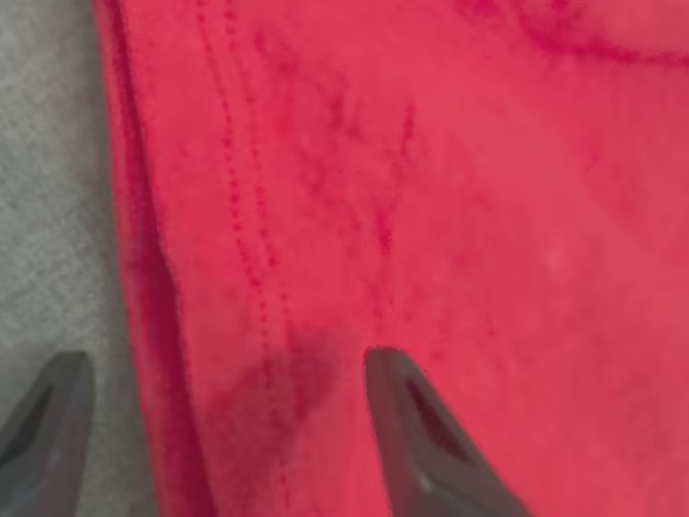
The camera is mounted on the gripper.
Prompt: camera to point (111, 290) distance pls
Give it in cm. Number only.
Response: 12

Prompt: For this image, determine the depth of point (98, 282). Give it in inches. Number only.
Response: 5

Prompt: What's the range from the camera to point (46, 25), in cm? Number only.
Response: 11

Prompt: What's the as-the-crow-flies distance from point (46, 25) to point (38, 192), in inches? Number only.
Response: 1

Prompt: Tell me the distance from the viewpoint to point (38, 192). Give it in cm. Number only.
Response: 11

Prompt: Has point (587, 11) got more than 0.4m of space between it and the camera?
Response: No

